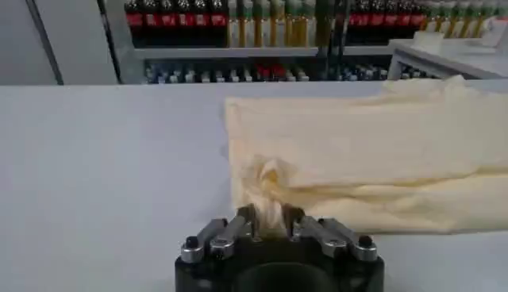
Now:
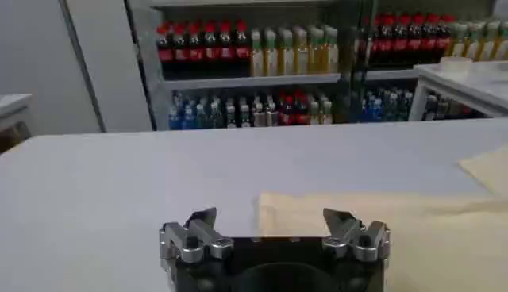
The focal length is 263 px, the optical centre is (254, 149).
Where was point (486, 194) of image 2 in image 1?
[455, 137]
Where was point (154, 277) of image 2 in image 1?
[109, 208]
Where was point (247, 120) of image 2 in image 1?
hidden
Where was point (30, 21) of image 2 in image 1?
out of view
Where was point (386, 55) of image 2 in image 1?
[363, 30]
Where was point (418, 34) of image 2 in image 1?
[394, 10]
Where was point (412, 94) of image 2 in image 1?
[386, 71]
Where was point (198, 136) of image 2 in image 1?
[167, 89]
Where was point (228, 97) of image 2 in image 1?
[203, 70]
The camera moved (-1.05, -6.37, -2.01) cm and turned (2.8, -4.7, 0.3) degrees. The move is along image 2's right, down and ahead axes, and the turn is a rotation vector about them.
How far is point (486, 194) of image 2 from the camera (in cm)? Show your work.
Same point in image 1: (455, 137)
Lens distortion: small
Corrected for the turn = (455, 137) rotated by (-2.8, 4.7, -0.3) degrees = (491, 148)
Parallax in y = 148 - 194 = -46 px
Pixels from centre = 148 - 149 = -1 px
Depth = (focal length × move down - pixels from centre × move ahead) / parallax = (263 × (-6.37) - (-1) × (-2.01)) / (-46) = (-1675.31 - 2.01) / (-46) = -1677.32 / (-46) = 36.5 cm
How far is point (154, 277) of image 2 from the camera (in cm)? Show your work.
Same point in image 1: (109, 208)
Lens distortion: small
Corrected for the turn = (109, 208) rotated by (-2.8, 4.7, -0.3) degrees = (135, 220)
Parallax in y = 220 - 277 = -57 px
Pixels from centre = 220 - 149 = 71 px
Depth = (focal length × move down - pixels from centre × move ahead) / parallax = (263 × (-6.37) - 71 × (-2.01)) / (-57) = (-1675.31 - (-142.71)) / (-57) = -1532.6 / (-57) = 26.9 cm
